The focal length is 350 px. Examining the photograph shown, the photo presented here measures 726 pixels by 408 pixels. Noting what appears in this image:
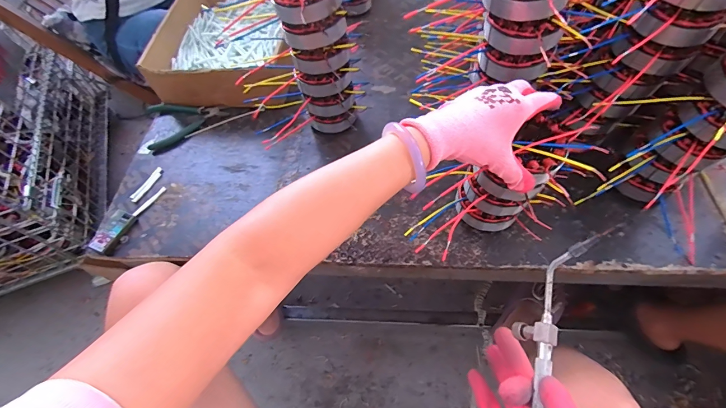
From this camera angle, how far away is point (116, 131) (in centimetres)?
149.7

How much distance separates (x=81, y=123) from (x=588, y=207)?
4.935 feet

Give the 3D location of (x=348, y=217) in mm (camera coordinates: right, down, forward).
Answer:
(-13, 12, 299)

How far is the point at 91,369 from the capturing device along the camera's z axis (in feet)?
0.637

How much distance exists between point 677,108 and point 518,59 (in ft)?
0.689

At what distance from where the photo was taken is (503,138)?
330mm

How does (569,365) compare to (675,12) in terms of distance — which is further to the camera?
(569,365)

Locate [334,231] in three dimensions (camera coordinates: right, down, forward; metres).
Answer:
(-0.024, 0.024, 0.298)

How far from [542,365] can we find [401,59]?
24.04 inches

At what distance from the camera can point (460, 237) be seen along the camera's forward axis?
49.0cm

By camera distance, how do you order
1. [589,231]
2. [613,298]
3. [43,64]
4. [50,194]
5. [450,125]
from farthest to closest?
[43,64]
[50,194]
[613,298]
[589,231]
[450,125]

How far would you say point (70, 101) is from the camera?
1178 millimetres

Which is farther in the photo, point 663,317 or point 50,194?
point 50,194

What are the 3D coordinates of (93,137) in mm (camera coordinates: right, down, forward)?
(-960, -236, 1235)

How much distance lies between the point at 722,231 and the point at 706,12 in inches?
11.53

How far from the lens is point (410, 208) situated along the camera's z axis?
52.2 cm

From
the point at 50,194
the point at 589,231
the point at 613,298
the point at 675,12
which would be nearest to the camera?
the point at 675,12

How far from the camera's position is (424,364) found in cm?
91.1

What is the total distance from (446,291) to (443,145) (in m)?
0.773

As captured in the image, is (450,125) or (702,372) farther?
(702,372)

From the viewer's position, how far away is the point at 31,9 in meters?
1.081

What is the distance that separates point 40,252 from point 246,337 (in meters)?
1.049

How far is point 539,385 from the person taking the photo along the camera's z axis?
0.254 m
